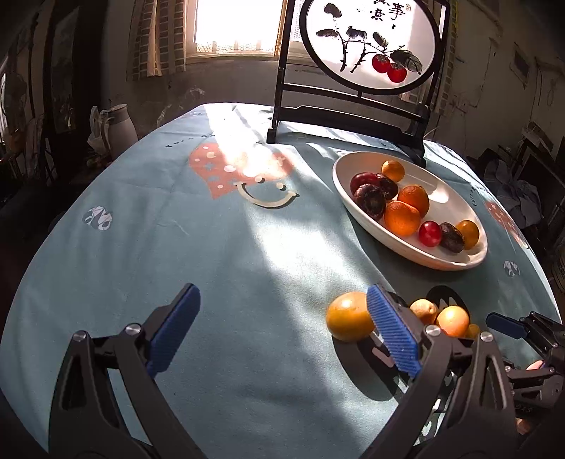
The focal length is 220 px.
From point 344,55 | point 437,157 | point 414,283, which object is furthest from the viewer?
point 437,157

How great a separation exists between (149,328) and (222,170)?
249 mm

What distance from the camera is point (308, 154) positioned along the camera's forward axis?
1.150ft

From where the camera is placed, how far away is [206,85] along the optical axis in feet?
2.912

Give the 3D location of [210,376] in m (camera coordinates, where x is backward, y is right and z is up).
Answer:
(-0.117, -0.050, -0.105)

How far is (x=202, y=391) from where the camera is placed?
108 millimetres

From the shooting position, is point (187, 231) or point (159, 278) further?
point (187, 231)

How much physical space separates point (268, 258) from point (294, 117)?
35.2 cm

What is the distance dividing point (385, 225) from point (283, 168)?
0.550ft

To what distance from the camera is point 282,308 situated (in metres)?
0.165

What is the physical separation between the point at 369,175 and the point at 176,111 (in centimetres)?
96.6

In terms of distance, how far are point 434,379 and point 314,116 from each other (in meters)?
0.481

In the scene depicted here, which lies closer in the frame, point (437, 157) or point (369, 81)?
point (369, 81)

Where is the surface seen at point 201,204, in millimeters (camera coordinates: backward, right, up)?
(-234, -92, 22)

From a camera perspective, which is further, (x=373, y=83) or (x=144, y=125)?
(x=144, y=125)

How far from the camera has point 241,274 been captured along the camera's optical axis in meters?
0.182

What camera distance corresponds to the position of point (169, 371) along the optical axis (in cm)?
11.2

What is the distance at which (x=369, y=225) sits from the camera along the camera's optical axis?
205mm

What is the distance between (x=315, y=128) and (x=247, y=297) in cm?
44.6

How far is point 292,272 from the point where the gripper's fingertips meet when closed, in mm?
61

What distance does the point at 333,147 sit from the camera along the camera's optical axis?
1.308 feet

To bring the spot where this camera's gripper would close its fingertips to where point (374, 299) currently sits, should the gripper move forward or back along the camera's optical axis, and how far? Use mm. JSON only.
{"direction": "back", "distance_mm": 28}

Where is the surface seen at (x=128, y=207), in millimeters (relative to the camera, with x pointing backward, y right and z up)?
(-212, -184, 19)

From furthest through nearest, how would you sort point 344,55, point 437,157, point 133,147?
point 437,157, point 344,55, point 133,147

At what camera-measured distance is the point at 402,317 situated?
3.06 inches

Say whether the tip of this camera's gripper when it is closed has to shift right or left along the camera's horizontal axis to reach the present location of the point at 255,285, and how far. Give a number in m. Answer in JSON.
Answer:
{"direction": "left", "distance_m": 0.022}

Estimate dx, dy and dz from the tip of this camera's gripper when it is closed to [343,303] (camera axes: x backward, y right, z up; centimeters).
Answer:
(-1.2, 4.3, -2.1)
